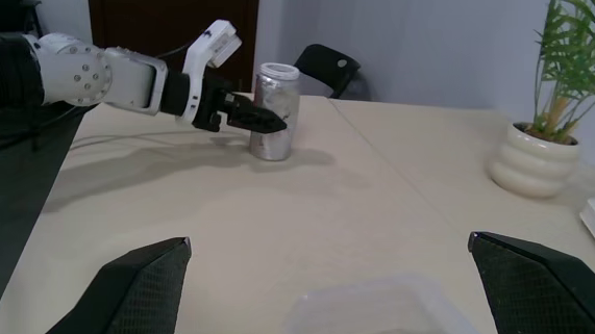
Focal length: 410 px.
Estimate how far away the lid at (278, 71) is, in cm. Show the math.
True span ≈ 4.6 cm
Edges: (260, 69), (299, 74)
Span in the image = √((299 − 260)² + (74 − 69)²) = 39 px
Depth = focal length × true span / span in the image = 410 × 4.6 / 39 = 48.4 cm
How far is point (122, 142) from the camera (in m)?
0.492
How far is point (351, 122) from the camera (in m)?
0.698
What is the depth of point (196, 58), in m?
0.431
